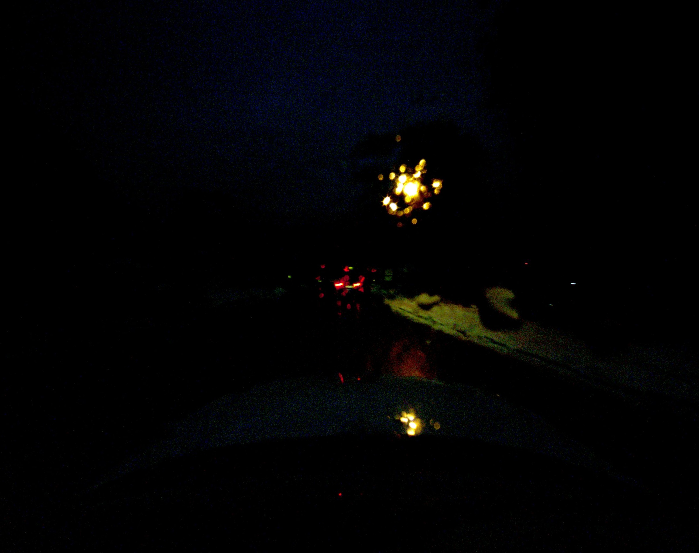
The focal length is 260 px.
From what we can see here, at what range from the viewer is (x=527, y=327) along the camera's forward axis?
6.65 m

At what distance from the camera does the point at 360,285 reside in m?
18.2

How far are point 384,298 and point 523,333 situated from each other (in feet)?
36.3

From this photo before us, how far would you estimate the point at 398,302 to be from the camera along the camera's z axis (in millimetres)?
14555

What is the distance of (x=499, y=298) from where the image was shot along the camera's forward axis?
932 centimetres

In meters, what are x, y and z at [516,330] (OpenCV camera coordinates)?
(4.05, 1.37, 6.54)

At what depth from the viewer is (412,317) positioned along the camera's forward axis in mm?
9410

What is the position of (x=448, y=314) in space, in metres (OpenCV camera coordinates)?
(3.31, 1.36, 9.15)

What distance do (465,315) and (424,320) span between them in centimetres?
142

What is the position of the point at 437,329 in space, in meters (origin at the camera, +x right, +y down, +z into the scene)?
(2.43, 1.57, 7.61)

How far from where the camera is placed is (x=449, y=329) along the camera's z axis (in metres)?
7.26

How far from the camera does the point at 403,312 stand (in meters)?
11.0

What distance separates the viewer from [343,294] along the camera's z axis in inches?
714

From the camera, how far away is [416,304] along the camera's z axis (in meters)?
12.9
